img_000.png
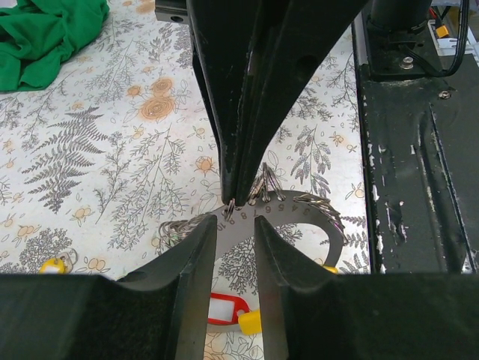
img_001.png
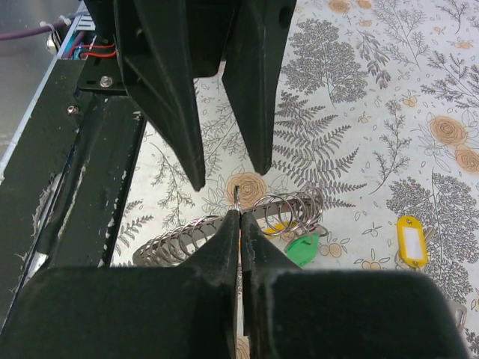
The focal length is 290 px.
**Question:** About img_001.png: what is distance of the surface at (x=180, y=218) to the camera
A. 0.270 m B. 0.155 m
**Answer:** A. 0.270 m

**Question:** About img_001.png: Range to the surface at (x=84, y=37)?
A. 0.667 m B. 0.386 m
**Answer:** B. 0.386 m

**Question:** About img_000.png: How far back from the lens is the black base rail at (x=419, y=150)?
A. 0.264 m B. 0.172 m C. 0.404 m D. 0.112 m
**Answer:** A. 0.264 m

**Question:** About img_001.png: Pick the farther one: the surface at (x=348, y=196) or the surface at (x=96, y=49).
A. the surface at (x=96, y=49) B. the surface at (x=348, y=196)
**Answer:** A. the surface at (x=96, y=49)

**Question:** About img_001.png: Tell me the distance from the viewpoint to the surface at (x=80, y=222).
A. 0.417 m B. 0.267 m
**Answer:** B. 0.267 m

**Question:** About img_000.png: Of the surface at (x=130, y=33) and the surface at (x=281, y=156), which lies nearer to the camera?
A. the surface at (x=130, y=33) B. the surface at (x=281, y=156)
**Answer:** B. the surface at (x=281, y=156)

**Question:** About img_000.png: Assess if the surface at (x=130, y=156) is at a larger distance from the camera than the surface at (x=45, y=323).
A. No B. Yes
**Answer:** B. Yes

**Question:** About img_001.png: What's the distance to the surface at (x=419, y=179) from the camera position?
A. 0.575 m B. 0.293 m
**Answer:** B. 0.293 m

